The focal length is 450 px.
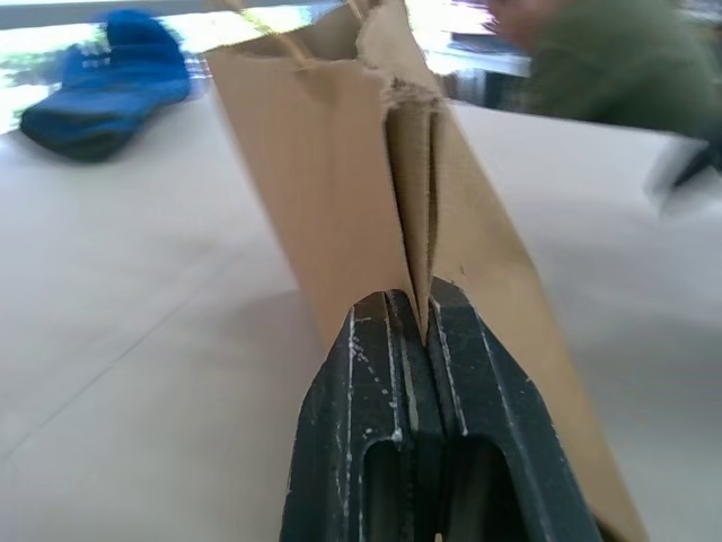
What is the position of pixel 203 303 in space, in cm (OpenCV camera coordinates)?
(-9.3, 1.9, 26.6)

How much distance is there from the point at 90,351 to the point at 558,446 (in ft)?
0.784

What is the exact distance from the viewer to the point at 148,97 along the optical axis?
50.6cm

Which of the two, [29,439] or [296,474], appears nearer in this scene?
[296,474]

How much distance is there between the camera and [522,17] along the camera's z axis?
85.2 centimetres

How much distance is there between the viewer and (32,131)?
418mm

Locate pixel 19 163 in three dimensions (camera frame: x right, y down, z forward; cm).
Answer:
(-33.8, -10.8, 43.8)

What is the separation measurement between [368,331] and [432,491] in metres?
0.024

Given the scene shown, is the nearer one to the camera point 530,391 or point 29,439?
point 530,391

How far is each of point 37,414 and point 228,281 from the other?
4.80 inches

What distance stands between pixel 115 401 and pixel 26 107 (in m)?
0.370

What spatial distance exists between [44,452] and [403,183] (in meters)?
0.194

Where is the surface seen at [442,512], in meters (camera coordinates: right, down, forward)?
(0.012, 0.033, 0.061)

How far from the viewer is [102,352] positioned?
0.229m

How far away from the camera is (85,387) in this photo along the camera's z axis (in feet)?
0.685

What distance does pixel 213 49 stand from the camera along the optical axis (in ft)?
0.528

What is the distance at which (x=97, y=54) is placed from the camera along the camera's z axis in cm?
55.3

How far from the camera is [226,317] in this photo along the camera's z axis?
256 millimetres

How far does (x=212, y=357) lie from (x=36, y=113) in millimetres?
359

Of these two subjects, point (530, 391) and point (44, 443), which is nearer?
point (530, 391)

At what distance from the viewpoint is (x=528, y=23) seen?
33.45 inches
